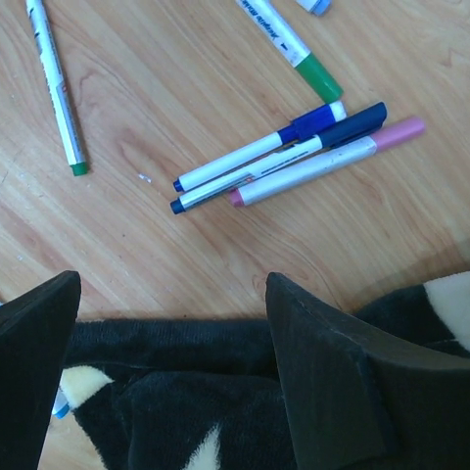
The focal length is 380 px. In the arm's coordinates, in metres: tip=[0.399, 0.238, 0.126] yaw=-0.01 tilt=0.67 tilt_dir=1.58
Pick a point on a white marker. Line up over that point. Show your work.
White marker: pixel (48, 53)
Spot straight below the gripper: (180, 231)
Gap right in the picture ≈ -0.077 m
Gap up in the picture ≈ 0.108 m
Picture right, in the arm's axes = (cos(yaw), sin(yaw)) = (cos(-0.01), sin(-0.01)) = (1.000, -0.010)
Picture up, in the arm's axes = (-sin(yaw), cos(yaw)) = (0.010, 1.000)
Move = gap right × picture right + gap up × picture up = -0.077 × (1.000, -0.010) + 0.108 × (0.010, 1.000) = (-0.076, 0.109) m
New position = tip + move = (0.399, 0.238) + (-0.076, 0.109) = (0.323, 0.347) m
Length of the move = √((-0.076)² + 0.109²) = 0.133 m
Lined up before moving (within 0.02 m)? 0.133 ≥ 0.02, so no
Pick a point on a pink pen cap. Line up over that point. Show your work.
Pink pen cap: pixel (397, 134)
Spot straight below the gripper: (180, 231)
Gap right in the picture ≈ 0.130 m
Gap up in the picture ≈ 0.063 m
Picture right, in the arm's axes = (cos(yaw), sin(yaw)) = (cos(-0.01), sin(-0.01)) = (1.000, -0.010)
Picture up, in the arm's axes = (-sin(yaw), cos(yaw)) = (0.010, 1.000)
Move = gap right × picture right + gap up × picture up = 0.130 × (1.000, -0.010) + 0.063 × (0.010, 1.000) = (0.131, 0.062) m
New position = tip + move = (0.399, 0.238) + (0.131, 0.062) = (0.530, 0.300) m
Length of the move = √(0.131² + 0.062²) = 0.145 m
Lined up before moving (within 0.02 m)? 0.145 ≥ 0.02, so no
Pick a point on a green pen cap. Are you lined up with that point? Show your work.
Green pen cap: pixel (311, 69)
Spot straight below the gripper: (180, 231)
Gap right in the picture ≈ 0.077 m
Gap up in the picture ≈ 0.100 m
Picture right, in the arm's axes = (cos(yaw), sin(yaw)) = (cos(-0.01), sin(-0.01)) = (1.000, -0.010)
Picture up, in the arm's axes = (-sin(yaw), cos(yaw)) = (0.010, 1.000)
Move = gap right × picture right + gap up × picture up = 0.077 × (1.000, -0.010) + 0.100 × (0.010, 1.000) = (0.078, 0.099) m
New position = tip + move = (0.399, 0.238) + (0.078, 0.099) = (0.477, 0.337) m
Length of the move = √(0.078² + 0.099²) = 0.126 m
Lined up (within 0.02 m)? 0.126 ≥ 0.02, so no
